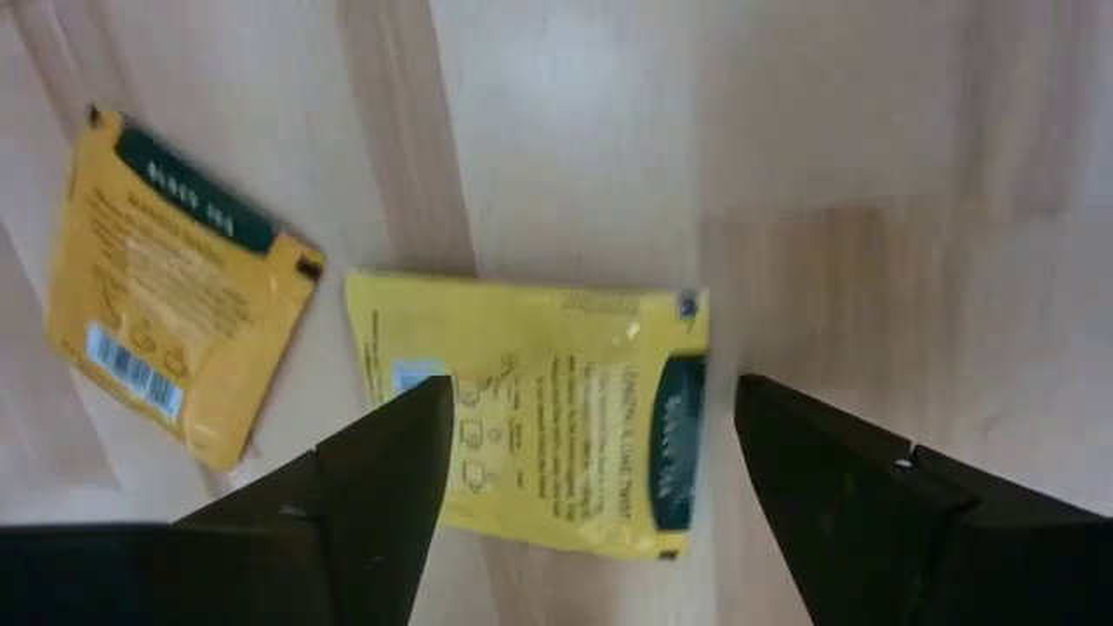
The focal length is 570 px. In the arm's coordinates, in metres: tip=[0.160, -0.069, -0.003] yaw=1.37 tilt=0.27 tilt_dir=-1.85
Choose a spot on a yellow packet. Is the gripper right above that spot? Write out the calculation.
Yellow packet: pixel (574, 362)
Where the gripper would land: (611, 395)
Error right in the picture ≈ -0.007 m
Error up in the picture ≈ 0.007 m
Picture right, in the arm's axes = (cos(yaw), sin(yaw)) = (cos(1.37), sin(1.37)) = (0.199, 0.980)
Picture up, in the arm's axes = (-sin(yaw), cos(yaw)) = (-0.980, 0.199)
Move = error right * picture right + error up * picture up = -0.007 * (0.199, 0.980) + 0.007 * (-0.980, 0.199) = (-0.008, -0.005) m
New position = tip + move = (0.160, -0.069) + (-0.008, -0.005) = (0.152, -0.074) m
Length of the move = sqrt((-0.008)^2 + (-0.005)^2) = 0.009 m
Lined up (within 0.02 m)? 0.009 < 0.02, so yes
